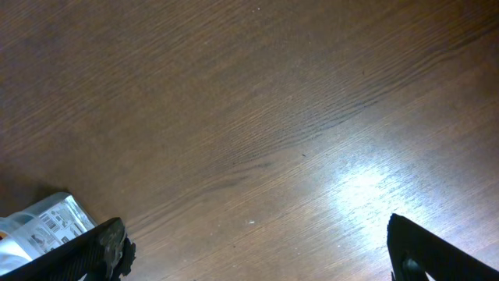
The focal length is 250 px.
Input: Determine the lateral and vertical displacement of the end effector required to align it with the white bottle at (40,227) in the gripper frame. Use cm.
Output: left: 20.8, down: 11.4
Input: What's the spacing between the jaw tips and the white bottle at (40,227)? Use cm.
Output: 26.6
